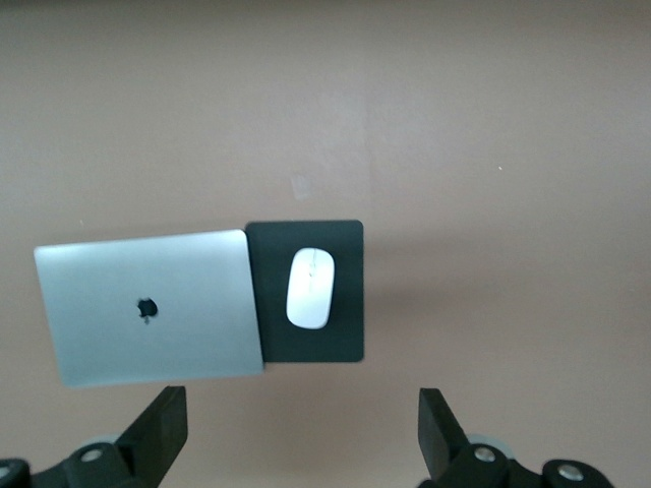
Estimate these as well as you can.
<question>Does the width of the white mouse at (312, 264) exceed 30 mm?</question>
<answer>yep</answer>
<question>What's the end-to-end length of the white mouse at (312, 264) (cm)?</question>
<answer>About 11.2 cm, I think.</answer>
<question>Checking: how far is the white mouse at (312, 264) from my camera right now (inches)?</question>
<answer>It's 21.3 in away.</answer>
